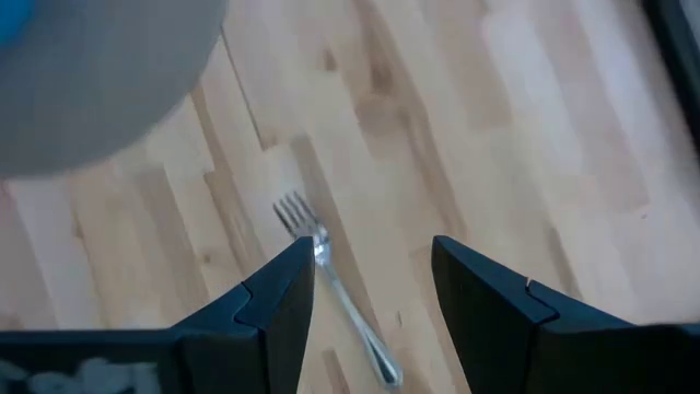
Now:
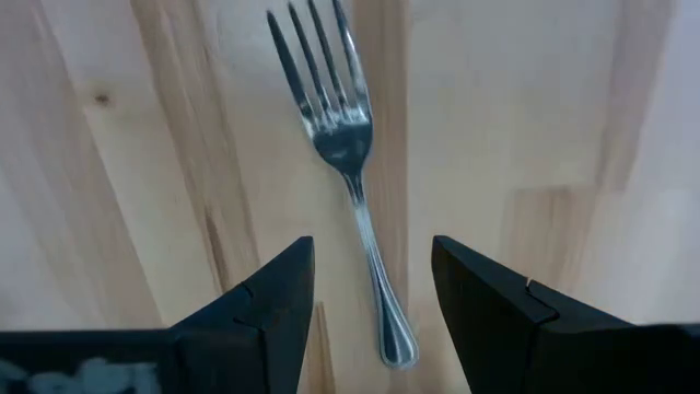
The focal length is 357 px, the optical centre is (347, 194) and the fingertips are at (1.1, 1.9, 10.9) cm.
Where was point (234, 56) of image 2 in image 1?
[262, 224]
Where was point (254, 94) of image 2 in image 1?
[272, 238]
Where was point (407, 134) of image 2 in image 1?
[345, 234]
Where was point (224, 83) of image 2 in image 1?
[259, 237]
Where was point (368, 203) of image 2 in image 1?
[338, 277]
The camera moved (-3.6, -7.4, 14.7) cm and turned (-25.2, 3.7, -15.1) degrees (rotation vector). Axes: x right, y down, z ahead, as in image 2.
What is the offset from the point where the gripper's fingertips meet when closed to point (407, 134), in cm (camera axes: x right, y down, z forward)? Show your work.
In image 1: (345, 234)
Lens distortion: small
Corrected for the turn = (345, 234) rotated by (25.2, -3.7, 15.1) degrees = (332, 69)
Parallax in x = 332 − 407 = -75 px
Pixels from centre = 332 − 347 = -15 px
Depth = (focal length × move right − pixels from centre × move ahead) ÷ parallax = (357 × (-3.6) − (-15) × 14.7) ÷ (-75) = (-1285.2 − (-220.5)) ÷ (-75) = -1064.7 ÷ (-75) = 14.2 cm
Right of the camera = (x − centre x) × depth ÷ focal length = (407 − 347) × 14.2 ÷ 357 = 2.4 cm
Down from the camera = (y − centre y) × depth ÷ focal length = (134 − 194) × 14.2 ÷ 357 = -2.4 cm
From the fingertips = (right, down, depth) − fingertips = (2.4, -2.4, 14.2) − (1.1, 1.9, 10.9) = (1.3, -4.3, 3.3) cm
Would the fingertips close on that exact spot? no
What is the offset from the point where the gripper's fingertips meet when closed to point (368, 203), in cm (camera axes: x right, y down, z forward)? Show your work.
In image 1: (338, 277)
Lens distortion: small
Corrected for the turn = (338, 277) rotated by (25.2, -3.7, 15.1) degrees = (314, 111)
Parallax in y = 111 − 203 = -92 px
Pixels from centre = 111 − 194 = -83 px
Depth = (focal length × move down − pixels from centre × move ahead) ÷ parallax = (357 × (-7.4) − (-83) × 14.7) ÷ (-92) = (-2641.8 − (-1220.1)) ÷ (-92) = -1421.7 ÷ (-92) = 15.5 cm
Right of the camera = (x − centre x) × depth ÷ focal length = (368 − 347) × 15.5 ÷ 357 = 0.9 cm
Down from the camera = (y − centre y) × depth ÷ focal length = (203 − 194) × 15.5 ÷ 357 = 0.4 cm
From the fingertips = (right, down, depth) − fingertips = (0.9, 0.4, 15.5) − (1.1, 1.9, 10.9) = (-0.2, -1.5, 4.6) cm
Would the fingertips close on that exact spot? no
